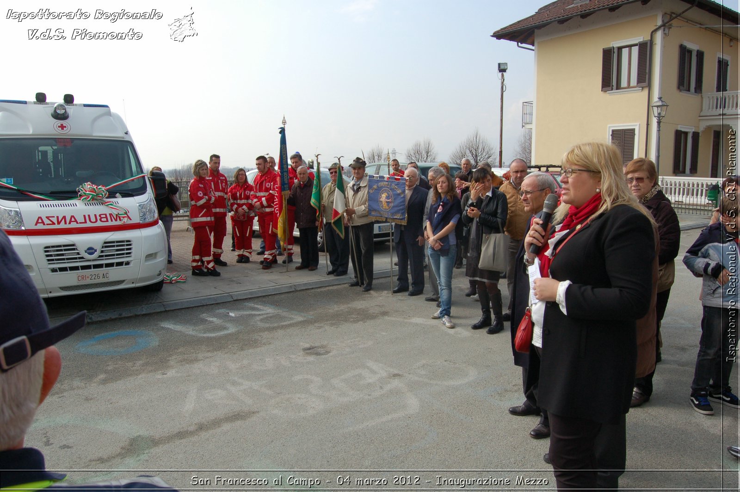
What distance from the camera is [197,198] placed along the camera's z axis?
380 inches

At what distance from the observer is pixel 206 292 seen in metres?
8.23

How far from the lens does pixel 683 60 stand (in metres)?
24.4

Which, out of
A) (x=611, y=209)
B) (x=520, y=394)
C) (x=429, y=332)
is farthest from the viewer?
(x=429, y=332)

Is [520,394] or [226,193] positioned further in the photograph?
[226,193]

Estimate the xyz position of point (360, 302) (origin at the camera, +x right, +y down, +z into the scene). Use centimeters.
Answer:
(-14, 87, 797)

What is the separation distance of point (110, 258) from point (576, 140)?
81.1ft

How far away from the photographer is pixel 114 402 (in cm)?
443

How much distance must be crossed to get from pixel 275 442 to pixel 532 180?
2.96 m

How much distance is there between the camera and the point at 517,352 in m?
3.62

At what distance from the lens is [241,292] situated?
8297mm

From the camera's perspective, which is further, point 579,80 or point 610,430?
point 579,80

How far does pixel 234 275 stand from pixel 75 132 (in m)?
3.53

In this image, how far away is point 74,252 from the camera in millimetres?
6484

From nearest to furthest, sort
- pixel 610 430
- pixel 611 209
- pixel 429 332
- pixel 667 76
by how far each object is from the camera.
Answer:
pixel 611 209 → pixel 610 430 → pixel 429 332 → pixel 667 76

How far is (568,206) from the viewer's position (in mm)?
2881

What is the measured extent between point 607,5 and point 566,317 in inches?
1031

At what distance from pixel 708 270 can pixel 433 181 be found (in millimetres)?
4094

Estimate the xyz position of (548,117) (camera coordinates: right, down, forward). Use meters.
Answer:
(9.72, -7.00, 28.08)

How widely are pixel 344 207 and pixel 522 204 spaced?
3.62m

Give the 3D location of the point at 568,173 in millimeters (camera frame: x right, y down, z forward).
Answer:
(988, -363, 2576)

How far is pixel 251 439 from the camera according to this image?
3758mm

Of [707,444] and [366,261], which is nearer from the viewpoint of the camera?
[707,444]
